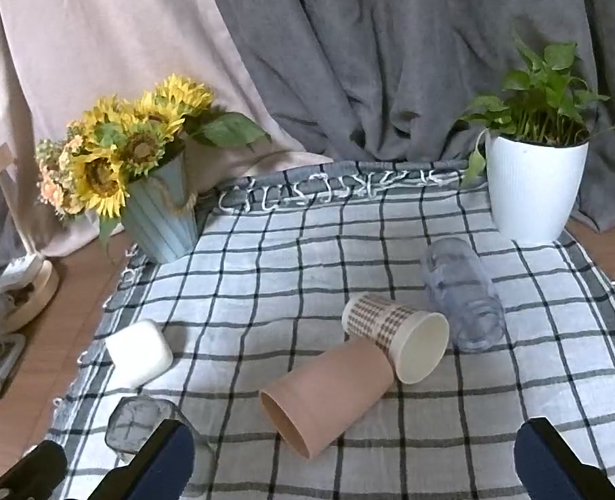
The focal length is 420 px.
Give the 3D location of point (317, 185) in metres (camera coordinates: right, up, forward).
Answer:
(0.016, 0.109, 0.705)

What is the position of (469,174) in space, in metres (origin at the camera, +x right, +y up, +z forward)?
(0.199, 0.099, 0.491)

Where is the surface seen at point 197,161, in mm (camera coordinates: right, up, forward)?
(-191, 155, 697)

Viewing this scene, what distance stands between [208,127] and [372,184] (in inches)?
11.13

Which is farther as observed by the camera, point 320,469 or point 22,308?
point 22,308

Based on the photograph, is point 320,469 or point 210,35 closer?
point 320,469

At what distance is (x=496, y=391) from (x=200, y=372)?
323 mm

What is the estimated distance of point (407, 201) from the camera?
66.5 cm

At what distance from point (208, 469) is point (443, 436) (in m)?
0.224

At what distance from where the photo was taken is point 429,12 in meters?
0.483

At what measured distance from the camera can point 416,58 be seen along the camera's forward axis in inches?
20.68

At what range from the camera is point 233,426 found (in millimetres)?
386

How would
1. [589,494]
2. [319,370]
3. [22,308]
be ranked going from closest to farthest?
[589,494] → [319,370] → [22,308]

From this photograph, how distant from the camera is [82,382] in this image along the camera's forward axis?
47.7cm

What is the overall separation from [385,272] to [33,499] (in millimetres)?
474

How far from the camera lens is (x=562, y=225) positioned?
19.73 inches

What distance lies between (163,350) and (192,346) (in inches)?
2.00

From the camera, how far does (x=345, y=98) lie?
62.5cm

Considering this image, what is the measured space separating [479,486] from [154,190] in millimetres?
544

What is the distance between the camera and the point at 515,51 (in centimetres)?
51.5

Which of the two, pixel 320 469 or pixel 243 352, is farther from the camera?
pixel 243 352

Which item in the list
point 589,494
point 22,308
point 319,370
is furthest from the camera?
point 22,308

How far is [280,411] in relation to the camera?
0.364 m
